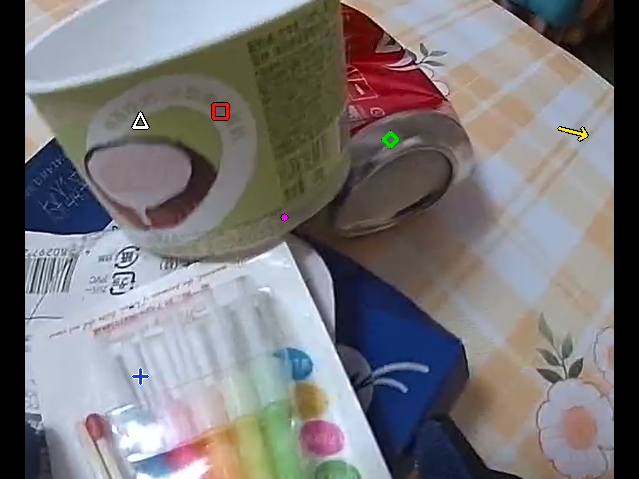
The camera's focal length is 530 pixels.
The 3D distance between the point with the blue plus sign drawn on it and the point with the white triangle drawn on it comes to fifty-three millimetres.
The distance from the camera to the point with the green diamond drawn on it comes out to one hundred fifty-five millimetres.
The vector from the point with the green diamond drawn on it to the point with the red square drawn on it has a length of seventy-three millimetres.
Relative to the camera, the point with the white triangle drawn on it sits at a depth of ninety-one millimetres.
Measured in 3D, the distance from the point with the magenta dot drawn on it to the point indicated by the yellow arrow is two hundred twenty-one millimetres.
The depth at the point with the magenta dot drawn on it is one hundred nineteen millimetres.
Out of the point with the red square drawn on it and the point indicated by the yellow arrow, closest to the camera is the point with the red square drawn on it.
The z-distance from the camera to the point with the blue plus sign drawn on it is one hundred five millimetres.
